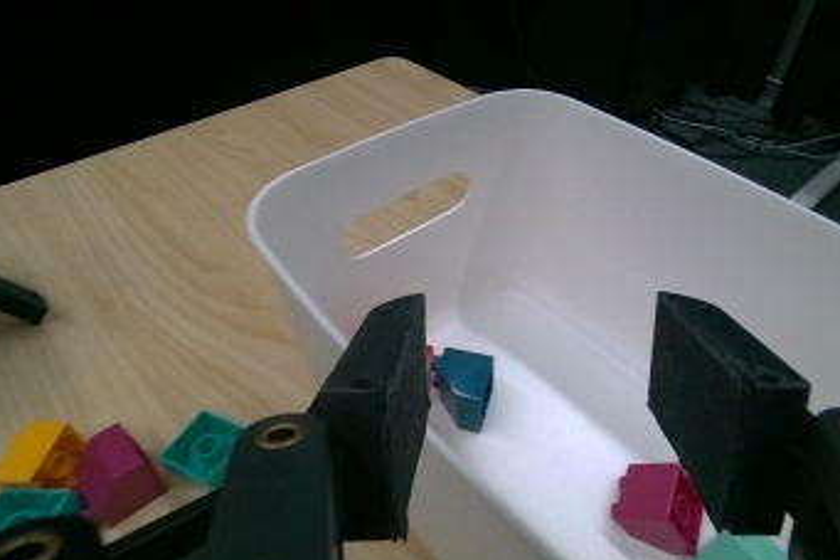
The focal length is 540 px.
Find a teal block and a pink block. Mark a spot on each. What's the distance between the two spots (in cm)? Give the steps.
Teal block: pixel (198, 452), depth ≈ 27.3 cm
Pink block: pixel (119, 477), depth ≈ 25.1 cm
Difference across the image ≈ 2.5 cm
Depth difference = 27.3 - 25.1 = 2.2 cm
Total distance = sqrt(difference across the image^2 + depth difference^2) = sqrt(2.5^2 + 2.2^2) = 3.3 cm
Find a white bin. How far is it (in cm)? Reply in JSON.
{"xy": [597, 220], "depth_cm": 30.6}
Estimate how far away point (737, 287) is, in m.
0.262
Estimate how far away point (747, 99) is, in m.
2.142
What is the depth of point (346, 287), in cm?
27.7
